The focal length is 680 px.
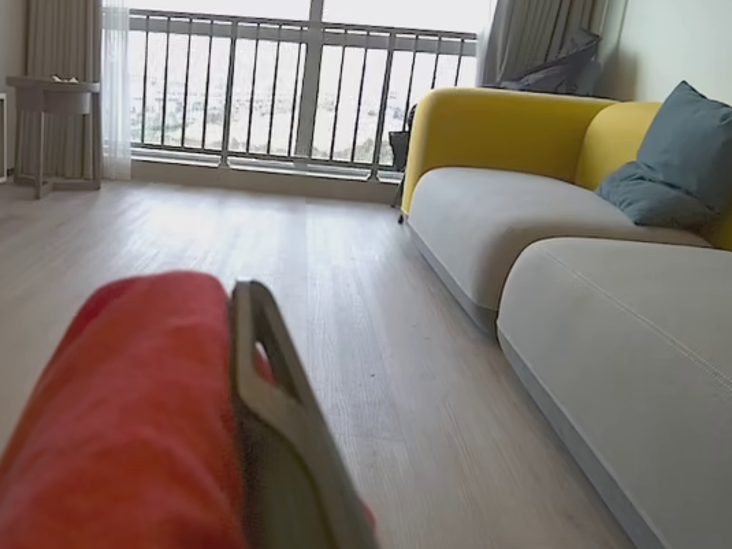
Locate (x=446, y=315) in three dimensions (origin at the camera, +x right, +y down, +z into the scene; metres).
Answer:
(0.210, 0.107, 1.964)

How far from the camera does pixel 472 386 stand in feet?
5.122

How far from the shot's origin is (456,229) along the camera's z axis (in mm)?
2032

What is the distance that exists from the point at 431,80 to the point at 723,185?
197.8 centimetres

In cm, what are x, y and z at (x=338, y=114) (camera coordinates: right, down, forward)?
(-13.5, -82.7, 350.4)

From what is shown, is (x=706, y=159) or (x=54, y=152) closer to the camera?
(x=706, y=159)

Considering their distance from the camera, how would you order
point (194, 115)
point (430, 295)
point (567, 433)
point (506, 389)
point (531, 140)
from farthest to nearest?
point (194, 115)
point (531, 140)
point (430, 295)
point (506, 389)
point (567, 433)

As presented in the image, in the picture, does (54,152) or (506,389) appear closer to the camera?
(506,389)

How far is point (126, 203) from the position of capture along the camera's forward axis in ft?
9.230

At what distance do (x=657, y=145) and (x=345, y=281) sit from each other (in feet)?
3.009

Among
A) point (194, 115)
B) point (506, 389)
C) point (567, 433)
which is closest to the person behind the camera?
point (567, 433)

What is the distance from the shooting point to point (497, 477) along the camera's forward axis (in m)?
1.244

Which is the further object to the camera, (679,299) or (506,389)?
(506,389)

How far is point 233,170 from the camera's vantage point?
337.5cm

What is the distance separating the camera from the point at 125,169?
3252 millimetres

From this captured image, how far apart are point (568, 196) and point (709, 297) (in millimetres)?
877

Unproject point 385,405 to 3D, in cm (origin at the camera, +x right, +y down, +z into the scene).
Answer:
(3.1, 25.6, 141.5)

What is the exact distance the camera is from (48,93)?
2.717 meters

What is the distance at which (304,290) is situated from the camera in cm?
199.7

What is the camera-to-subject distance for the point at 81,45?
303.5 cm

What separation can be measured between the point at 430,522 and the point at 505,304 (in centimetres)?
64.7

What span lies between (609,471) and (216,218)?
1.908 metres

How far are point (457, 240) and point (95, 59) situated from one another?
83.29 inches
